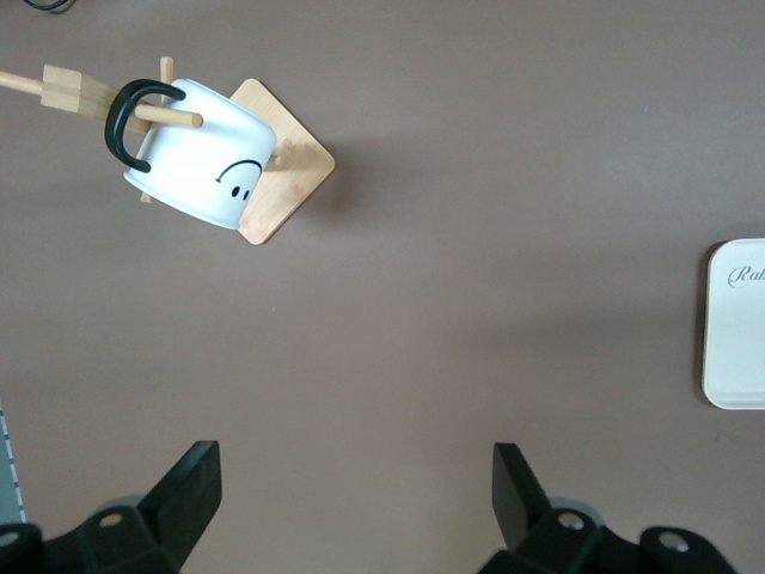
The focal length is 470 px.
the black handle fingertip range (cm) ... 28.3
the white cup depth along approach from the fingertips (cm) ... 17.9
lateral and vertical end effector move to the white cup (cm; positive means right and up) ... -12.1, 13.4
